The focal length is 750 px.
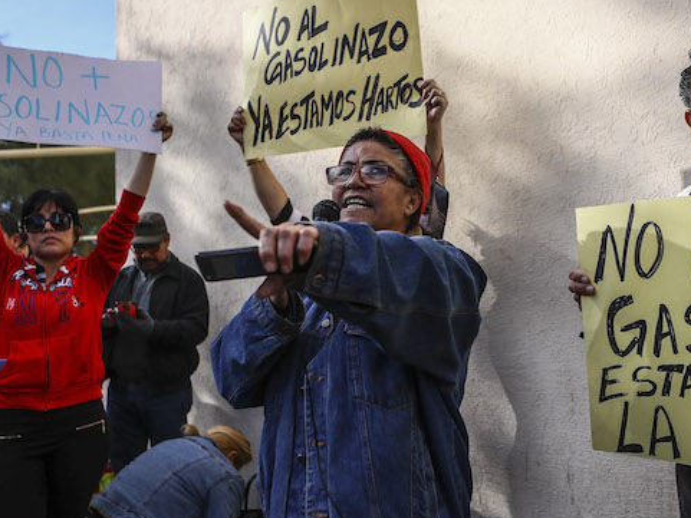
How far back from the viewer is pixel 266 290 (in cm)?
123

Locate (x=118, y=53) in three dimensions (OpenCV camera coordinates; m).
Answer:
(-1.49, -1.35, 5.11)

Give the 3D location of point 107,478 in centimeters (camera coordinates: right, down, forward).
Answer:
(-145, 134, 466)

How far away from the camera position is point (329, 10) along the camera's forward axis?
292 cm

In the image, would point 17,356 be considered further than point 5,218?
No

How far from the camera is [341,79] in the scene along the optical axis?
113 inches

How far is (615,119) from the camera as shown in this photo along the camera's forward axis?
8.43 ft

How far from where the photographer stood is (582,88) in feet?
8.77

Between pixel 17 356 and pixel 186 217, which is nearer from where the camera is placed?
pixel 17 356

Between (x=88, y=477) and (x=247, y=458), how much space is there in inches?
30.5

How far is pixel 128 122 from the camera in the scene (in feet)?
10.1

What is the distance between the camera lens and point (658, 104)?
8.06 feet

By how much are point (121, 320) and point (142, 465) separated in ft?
3.88

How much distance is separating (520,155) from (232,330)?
5.16ft

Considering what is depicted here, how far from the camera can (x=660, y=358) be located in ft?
5.78

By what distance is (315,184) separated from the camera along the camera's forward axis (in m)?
3.69

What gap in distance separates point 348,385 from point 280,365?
0.20 metres

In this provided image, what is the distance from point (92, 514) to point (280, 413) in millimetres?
1414

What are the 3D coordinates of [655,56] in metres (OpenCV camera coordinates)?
(1.05, -0.69, 2.47)

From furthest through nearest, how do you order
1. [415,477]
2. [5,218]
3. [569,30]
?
[5,218] → [569,30] → [415,477]

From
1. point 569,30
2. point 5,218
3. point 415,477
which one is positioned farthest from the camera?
point 5,218

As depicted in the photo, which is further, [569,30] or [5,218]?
[5,218]

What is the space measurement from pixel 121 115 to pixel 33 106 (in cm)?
32
